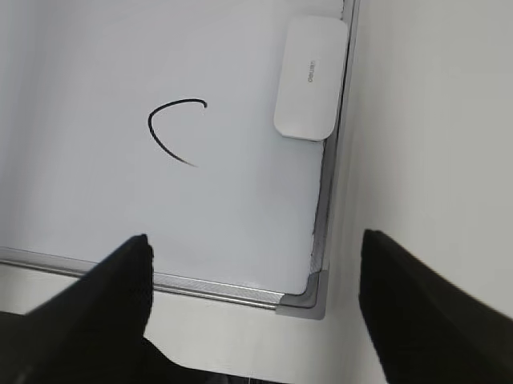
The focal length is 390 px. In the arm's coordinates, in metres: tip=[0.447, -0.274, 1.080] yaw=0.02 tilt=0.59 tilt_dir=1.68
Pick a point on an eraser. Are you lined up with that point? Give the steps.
Eraser: at (310, 76)
Where the gripper would land: (266, 245)
Gap right in the image: about 0.050 m
Gap up in the image: about 0.181 m
Image right, in the arm's axes = (cos(yaw), sin(yaw)) = (cos(0.02), sin(0.02)) = (1.000, 0.020)
Image up, in the arm's axes = (-sin(yaw), cos(yaw)) = (-0.020, 1.000)
Move = gap right * image right + gap up * image up = 0.050 * (1.000, 0.020) + 0.181 * (-0.020, 1.000) = (0.046, 0.182) m
New position = tip + move = (0.447, -0.274) + (0.046, 0.182) = (0.493, -0.092) m
Distance to move = sqrt(0.046^2 + 0.182^2) = 0.188 m
Lined up (within 0.02 m)? 0.188 >= 0.02, so no
